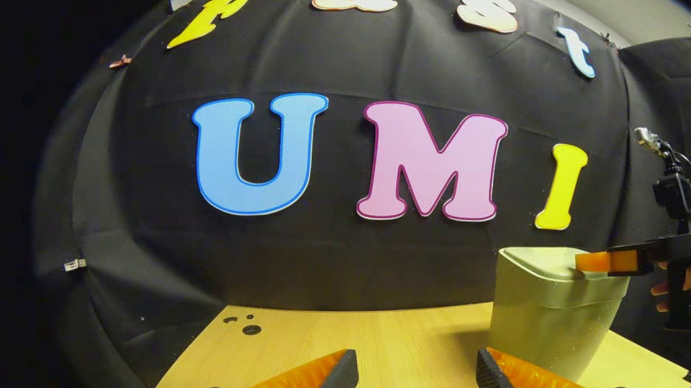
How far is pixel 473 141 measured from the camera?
55.0 cm

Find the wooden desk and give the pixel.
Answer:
(395, 360)

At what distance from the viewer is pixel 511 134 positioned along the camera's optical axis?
0.548m

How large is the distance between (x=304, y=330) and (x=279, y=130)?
1.769 ft

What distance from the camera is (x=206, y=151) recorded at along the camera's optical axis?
0.544 m

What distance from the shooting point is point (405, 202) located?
0.577m

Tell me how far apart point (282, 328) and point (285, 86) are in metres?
0.660

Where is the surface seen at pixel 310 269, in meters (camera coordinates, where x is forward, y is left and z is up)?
(0.609, 0.091, -0.202)

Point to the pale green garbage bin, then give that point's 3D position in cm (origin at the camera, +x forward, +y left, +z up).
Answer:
[551,320], at (23.0, -27.6, -19.0)

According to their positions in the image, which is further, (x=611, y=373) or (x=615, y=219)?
(x=615, y=219)

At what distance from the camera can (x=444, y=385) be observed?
1.051 feet

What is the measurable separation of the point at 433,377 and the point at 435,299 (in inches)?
10.75

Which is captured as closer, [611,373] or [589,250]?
[611,373]

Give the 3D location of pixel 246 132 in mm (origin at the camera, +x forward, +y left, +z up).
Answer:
(550, 230, 162)

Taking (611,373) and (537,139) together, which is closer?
(611,373)

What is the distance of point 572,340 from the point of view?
21.4cm

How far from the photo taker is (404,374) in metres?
0.374

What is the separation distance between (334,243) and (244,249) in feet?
0.763

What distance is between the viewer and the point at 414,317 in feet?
1.939
